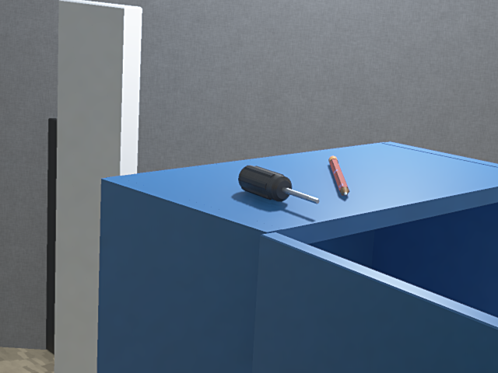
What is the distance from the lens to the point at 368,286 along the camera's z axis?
0.60m

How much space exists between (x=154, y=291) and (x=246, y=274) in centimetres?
11.3

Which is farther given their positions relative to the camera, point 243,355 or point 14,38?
point 14,38

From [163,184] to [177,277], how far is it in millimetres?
92

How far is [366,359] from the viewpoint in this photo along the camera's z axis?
61.2 cm

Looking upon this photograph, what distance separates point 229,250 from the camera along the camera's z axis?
28.47 inches

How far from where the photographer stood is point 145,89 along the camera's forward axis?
3.60 m

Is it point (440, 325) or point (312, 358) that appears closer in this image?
point (440, 325)

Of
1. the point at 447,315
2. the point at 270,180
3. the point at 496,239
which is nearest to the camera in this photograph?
the point at 447,315

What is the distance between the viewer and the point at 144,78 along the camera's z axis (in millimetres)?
3589

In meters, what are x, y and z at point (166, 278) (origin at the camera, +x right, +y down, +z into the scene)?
(-0.065, 0.073, 0.781)

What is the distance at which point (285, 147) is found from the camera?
142.96 inches

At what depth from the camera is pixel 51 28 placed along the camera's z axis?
3558 mm

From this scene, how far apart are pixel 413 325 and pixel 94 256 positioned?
89.76 inches

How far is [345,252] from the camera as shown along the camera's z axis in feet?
3.55

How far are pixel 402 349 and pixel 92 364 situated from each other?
7.803 ft

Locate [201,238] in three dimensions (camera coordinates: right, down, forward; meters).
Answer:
(-0.036, 0.040, 0.745)
